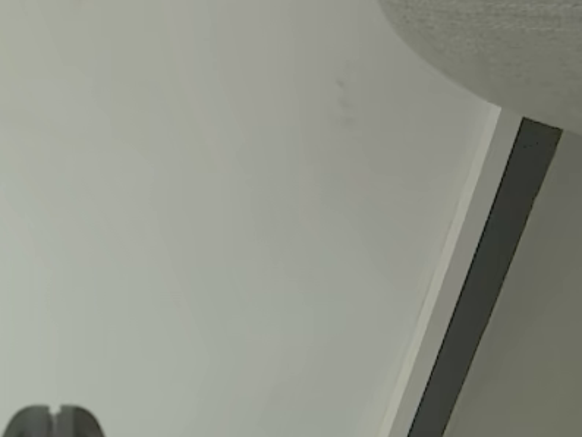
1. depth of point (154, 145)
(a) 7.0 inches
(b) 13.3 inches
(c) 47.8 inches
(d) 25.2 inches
(d) 25.2 inches
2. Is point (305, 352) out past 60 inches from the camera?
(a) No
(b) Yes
(a) No
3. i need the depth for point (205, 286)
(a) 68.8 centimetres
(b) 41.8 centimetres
(a) 68.8 centimetres
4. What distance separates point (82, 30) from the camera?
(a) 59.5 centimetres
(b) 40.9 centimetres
(a) 59.5 centimetres
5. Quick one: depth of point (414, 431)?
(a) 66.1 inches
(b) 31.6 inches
(b) 31.6 inches
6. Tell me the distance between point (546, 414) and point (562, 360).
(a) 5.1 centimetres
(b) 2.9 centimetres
(a) 5.1 centimetres
